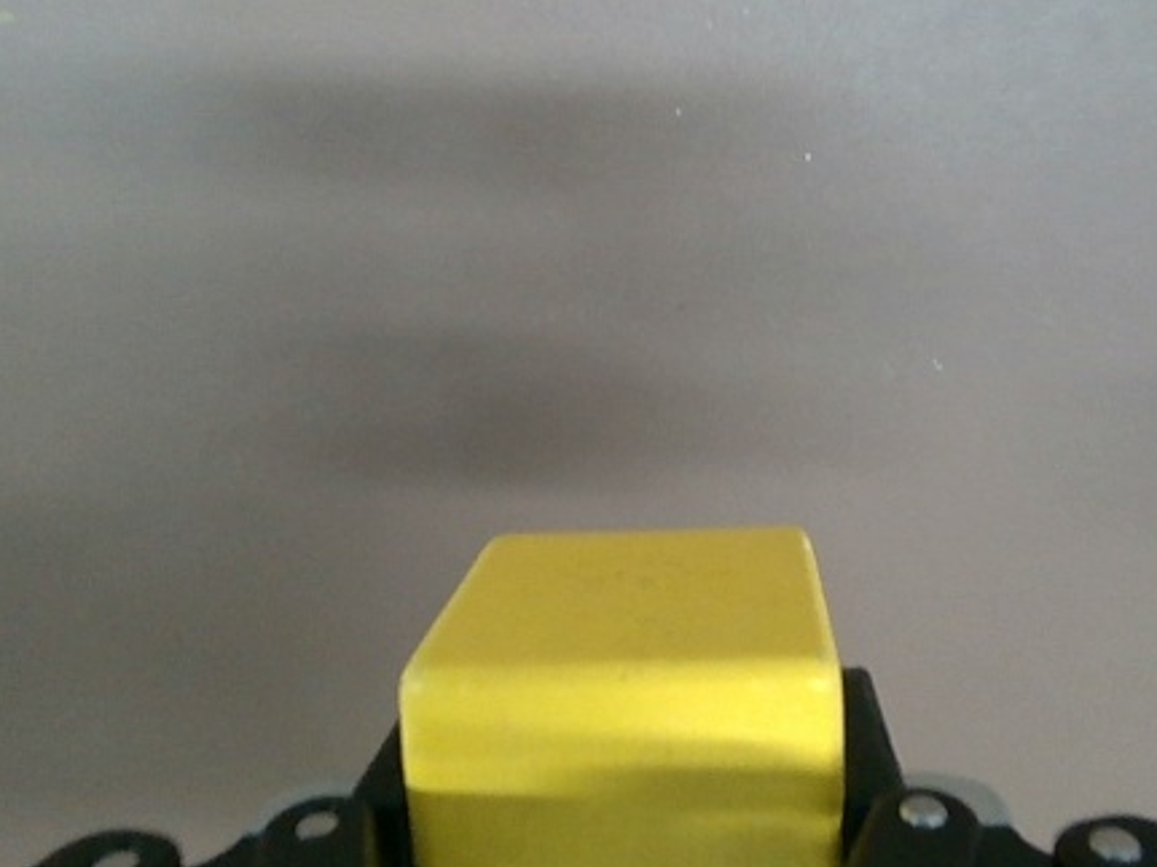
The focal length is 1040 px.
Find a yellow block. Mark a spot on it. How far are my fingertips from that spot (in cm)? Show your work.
Where the fingertips would meet: at (646, 718), depth ≈ 16.4 cm
Yellow block: at (621, 726), depth ≈ 11.5 cm
Ahead = object depth − fingertip depth = 11.5 − 16.4 = -4.9 cm
Right of the fingertips ≈ 0.0 cm
Down from the fingertips ≈ -1.7 cm
Straight-line distance = √(ahead² + right² + down²) = √((-4.9)² + 0.0² + (-1.7)²) = 5.2 cm
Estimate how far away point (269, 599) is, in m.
0.37
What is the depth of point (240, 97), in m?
0.32
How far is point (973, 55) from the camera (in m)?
0.32
